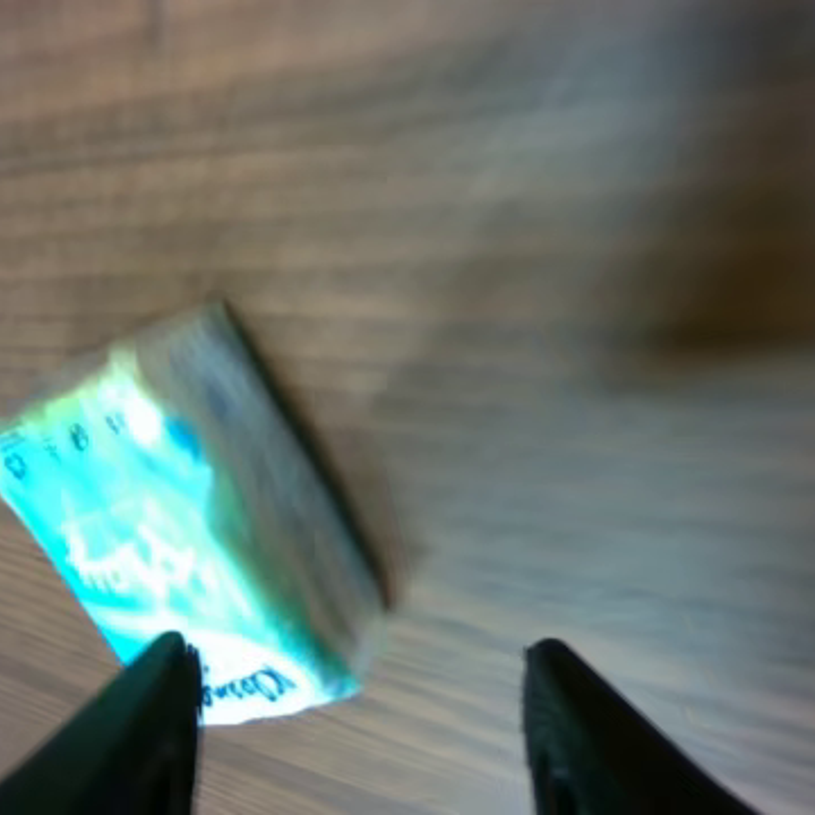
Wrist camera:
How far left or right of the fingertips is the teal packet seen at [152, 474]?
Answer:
For the teal packet seen at [152, 474]: 3.7 centimeters left.
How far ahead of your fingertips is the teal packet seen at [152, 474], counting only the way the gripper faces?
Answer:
Looks like 3.2 centimeters.
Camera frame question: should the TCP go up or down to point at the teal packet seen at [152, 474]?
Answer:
Up in the wrist-cam view.
